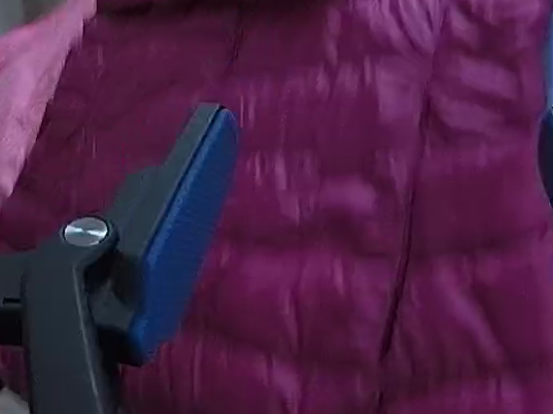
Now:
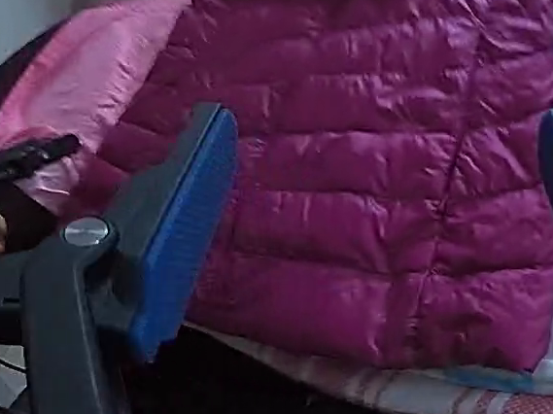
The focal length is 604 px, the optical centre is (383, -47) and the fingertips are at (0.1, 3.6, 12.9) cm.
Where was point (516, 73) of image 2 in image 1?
[481, 172]
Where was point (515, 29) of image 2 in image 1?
[477, 88]
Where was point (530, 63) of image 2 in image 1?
[504, 152]
